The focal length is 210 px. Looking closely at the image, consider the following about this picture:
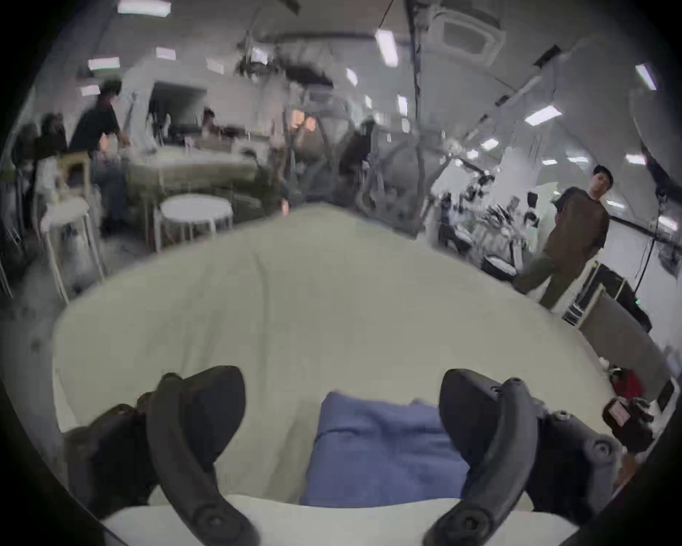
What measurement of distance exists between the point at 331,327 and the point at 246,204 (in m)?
1.684

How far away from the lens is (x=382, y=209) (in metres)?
1.218

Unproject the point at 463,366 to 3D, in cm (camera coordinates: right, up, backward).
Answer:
(24.0, -18.2, -33.3)

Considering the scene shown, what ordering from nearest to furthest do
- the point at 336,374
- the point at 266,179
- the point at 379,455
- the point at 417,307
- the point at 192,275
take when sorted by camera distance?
the point at 379,455 → the point at 336,374 → the point at 192,275 → the point at 417,307 → the point at 266,179

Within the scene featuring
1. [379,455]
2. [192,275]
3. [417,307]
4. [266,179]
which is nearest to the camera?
[379,455]

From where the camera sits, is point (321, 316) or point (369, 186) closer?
point (321, 316)

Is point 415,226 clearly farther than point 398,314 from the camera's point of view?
Yes

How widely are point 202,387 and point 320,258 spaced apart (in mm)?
518

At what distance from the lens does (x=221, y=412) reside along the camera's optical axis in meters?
0.067

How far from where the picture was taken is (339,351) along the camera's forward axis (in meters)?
0.307

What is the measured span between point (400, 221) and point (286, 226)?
2.564 ft

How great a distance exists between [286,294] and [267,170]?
1602mm

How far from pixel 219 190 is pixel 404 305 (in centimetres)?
143.8

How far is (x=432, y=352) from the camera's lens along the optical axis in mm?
352

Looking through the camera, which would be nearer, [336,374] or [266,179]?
[336,374]

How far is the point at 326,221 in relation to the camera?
0.947 metres

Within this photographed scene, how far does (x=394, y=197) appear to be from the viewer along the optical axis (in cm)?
118.5

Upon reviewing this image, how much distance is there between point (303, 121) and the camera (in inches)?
42.38

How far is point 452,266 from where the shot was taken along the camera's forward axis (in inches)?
36.14

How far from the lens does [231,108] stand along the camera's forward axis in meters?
3.987

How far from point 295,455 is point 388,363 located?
0.200m

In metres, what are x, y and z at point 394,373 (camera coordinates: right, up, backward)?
(0.083, -0.156, -0.293)

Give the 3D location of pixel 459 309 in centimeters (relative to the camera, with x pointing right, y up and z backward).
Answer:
(34.4, -10.6, -53.3)
